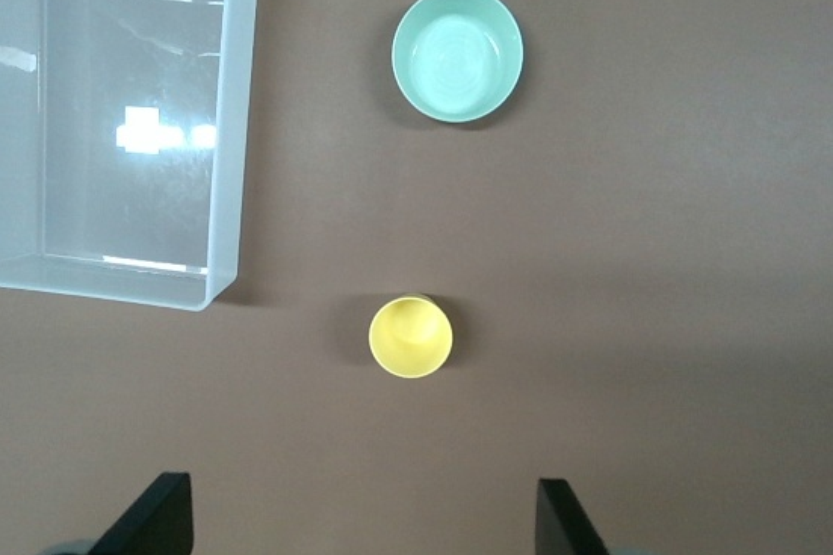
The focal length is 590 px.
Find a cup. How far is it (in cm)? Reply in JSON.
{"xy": [410, 337], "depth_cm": 61.2}
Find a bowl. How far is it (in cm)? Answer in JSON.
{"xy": [455, 55], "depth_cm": 57.5}
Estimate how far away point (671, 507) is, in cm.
63.8
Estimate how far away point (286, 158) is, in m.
0.599
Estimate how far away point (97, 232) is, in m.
0.618
